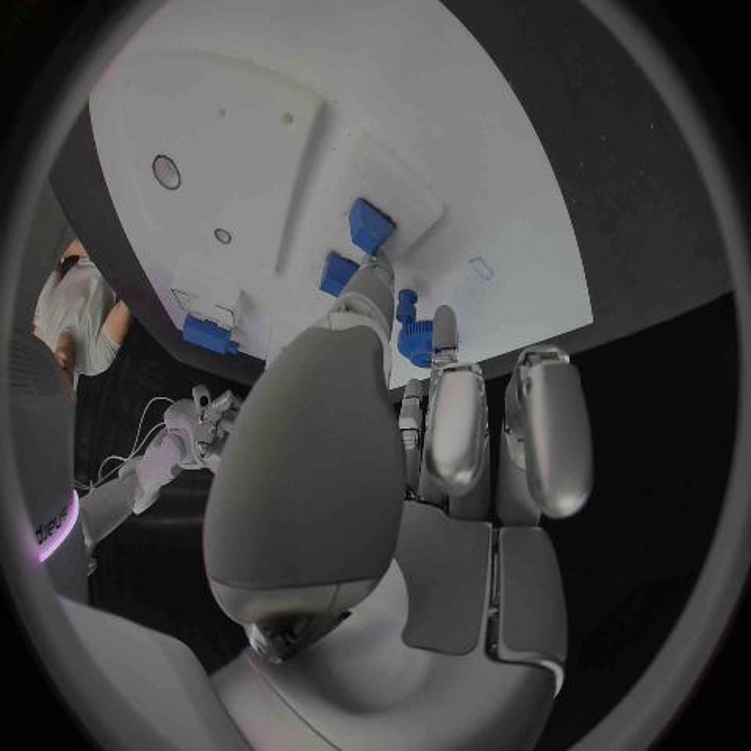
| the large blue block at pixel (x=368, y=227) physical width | 2 cm |
